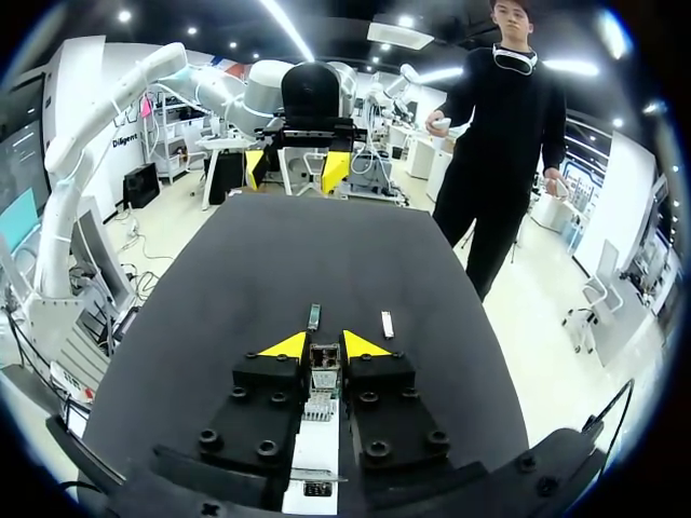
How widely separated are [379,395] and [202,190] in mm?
3309

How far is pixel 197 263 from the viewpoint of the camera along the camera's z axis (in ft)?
1.41

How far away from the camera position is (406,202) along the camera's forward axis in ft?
8.74

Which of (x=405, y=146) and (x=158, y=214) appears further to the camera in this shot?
(x=405, y=146)

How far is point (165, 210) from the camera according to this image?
7.234 ft

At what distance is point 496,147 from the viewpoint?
2.080 ft

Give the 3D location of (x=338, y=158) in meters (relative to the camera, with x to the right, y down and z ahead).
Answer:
(0.005, -0.087, 0.199)

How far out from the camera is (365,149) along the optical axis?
229.6cm

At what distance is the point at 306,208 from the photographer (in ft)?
2.14

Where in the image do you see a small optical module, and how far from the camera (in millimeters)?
[314, 317], 352 millimeters

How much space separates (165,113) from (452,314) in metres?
4.18

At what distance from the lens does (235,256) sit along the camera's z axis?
46.1 centimetres

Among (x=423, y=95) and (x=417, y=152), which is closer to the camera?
(x=417, y=152)

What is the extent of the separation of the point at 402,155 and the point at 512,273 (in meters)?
3.86

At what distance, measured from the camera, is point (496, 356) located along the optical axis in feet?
0.96

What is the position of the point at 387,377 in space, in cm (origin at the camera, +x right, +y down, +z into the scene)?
(1.9, 4.5, 7.2)

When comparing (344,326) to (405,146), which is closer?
(344,326)

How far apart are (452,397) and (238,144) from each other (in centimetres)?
228.9
